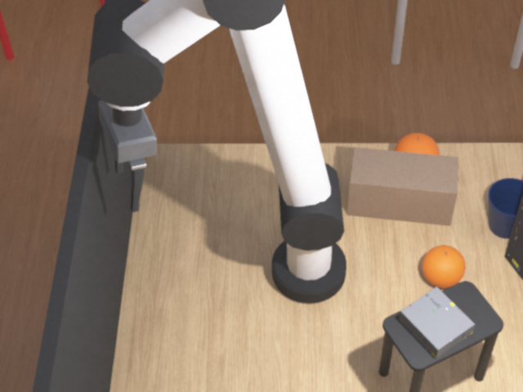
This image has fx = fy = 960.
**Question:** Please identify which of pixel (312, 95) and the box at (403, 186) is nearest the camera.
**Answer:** box at (403, 186)

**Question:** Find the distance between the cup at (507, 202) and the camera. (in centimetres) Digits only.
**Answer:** 172

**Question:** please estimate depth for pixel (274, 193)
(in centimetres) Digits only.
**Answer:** 178

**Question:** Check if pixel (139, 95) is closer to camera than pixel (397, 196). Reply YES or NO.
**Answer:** YES

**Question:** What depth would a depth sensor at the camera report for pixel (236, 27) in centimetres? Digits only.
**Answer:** 116

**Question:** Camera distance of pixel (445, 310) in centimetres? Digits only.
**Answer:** 140

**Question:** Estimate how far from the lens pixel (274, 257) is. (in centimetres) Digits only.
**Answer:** 165

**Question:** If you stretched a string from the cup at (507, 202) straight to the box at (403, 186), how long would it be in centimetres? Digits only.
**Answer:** 21

